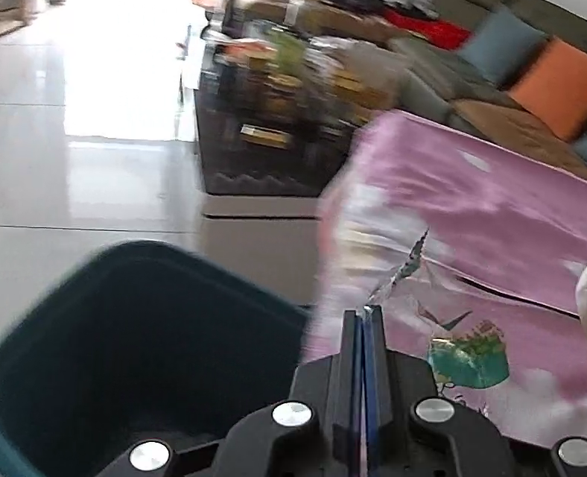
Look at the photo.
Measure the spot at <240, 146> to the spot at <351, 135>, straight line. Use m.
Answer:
0.271 metres.
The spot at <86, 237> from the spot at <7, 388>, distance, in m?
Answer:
1.117 metres.
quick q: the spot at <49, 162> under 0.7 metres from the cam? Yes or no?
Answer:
No.
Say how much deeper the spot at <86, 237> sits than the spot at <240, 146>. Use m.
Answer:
0.246 metres.
